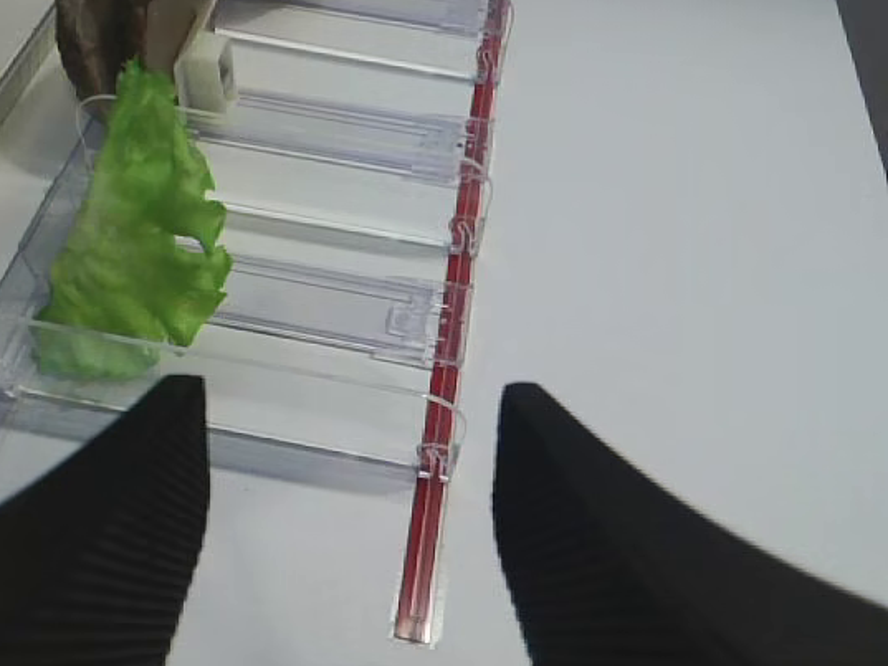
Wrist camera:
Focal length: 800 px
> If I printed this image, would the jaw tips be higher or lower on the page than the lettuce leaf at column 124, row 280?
lower
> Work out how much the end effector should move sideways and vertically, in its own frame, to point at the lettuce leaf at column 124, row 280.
left: 84 mm, down: 47 mm
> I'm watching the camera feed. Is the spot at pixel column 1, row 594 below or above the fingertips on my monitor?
below
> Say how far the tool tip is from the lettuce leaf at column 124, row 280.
189 mm
